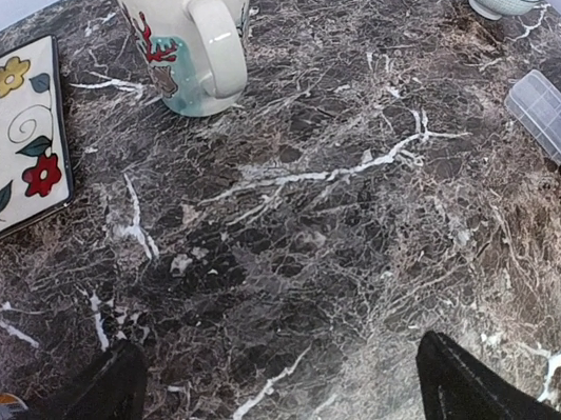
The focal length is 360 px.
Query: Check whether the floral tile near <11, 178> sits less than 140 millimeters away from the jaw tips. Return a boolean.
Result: False
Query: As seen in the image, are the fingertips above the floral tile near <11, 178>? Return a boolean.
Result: False
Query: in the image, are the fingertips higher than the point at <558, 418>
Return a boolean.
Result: True
